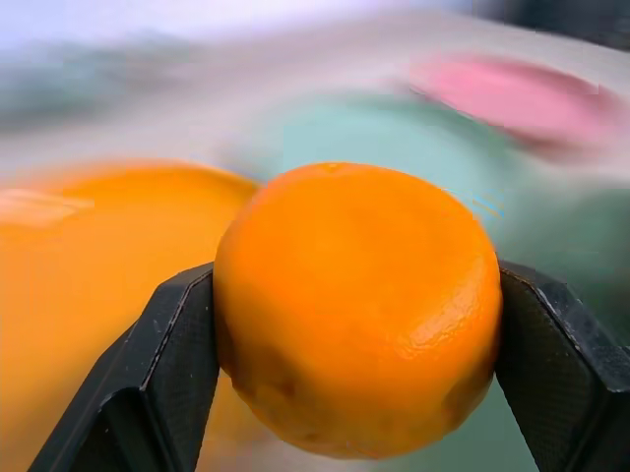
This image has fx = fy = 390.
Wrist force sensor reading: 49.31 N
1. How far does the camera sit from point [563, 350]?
Around 64 mm.
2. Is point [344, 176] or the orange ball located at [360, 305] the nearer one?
The orange ball located at [360, 305].
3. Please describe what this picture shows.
The picture shows a close view of a gripper with an object between its jaws, against a blurred background of colourful items on a pale surface.
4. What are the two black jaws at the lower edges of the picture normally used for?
Grasping and holding objects.
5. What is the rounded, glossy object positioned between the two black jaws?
It appears to be an orange fruit or a model of one.
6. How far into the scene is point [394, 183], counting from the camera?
Around 91 mm.
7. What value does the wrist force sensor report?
49.31 N
